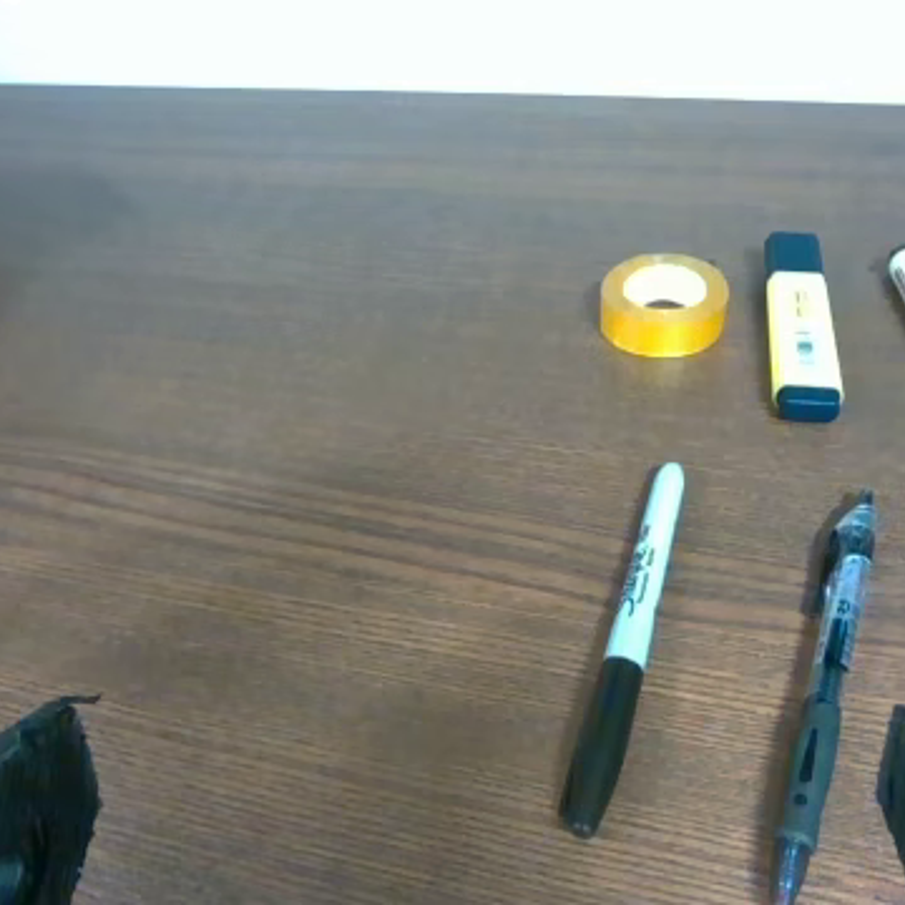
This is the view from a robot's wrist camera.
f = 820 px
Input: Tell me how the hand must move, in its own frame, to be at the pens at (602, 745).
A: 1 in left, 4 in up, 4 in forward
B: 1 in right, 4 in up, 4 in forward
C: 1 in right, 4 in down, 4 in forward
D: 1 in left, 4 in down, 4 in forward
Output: C: 1 in right, 4 in down, 4 in forward
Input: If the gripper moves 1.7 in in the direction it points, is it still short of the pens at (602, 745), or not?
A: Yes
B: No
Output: A: Yes
